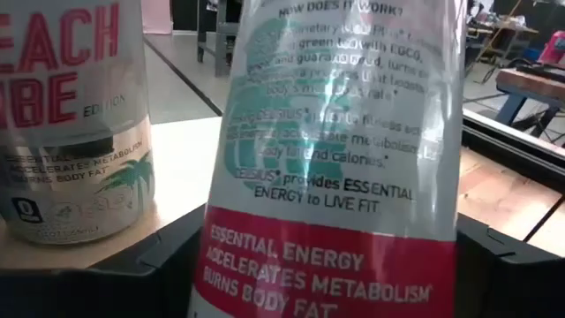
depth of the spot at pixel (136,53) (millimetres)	95
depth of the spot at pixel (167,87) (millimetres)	2665
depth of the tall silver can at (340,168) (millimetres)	59
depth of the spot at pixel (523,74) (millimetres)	1168
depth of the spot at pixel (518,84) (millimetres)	1147
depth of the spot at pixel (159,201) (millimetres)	138
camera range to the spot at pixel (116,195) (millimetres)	114
